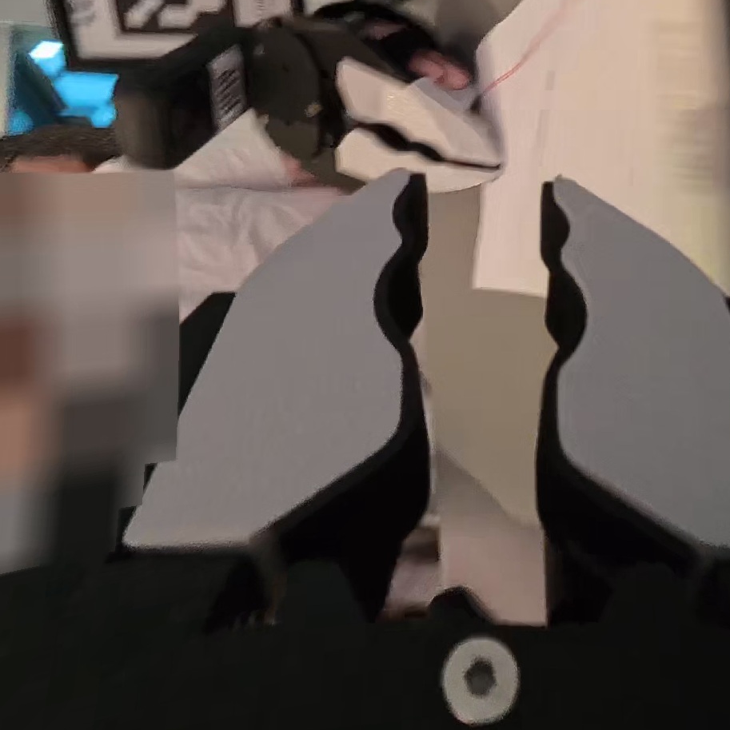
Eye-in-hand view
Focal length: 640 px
<question>Which of the spot at (664, 76) and the spot at (389, 720) is at the front, depth-wise?</question>
<answer>the spot at (389, 720)</answer>
<question>Range to the spot at (269, 698) (centimeters)?</question>
<answer>5.6 centimetres</answer>
<question>Depth reading at the spot at (597, 165) (centimeters)?</question>
<answer>19.4 centimetres</answer>
<question>How far is the spot at (269, 698) from the spot at (389, 720) (centimeters)?</question>
<answer>0.9 centimetres</answer>
<question>Estimate depth: the spot at (410, 468). (in centimeters)</question>
<answer>7.8 centimetres</answer>
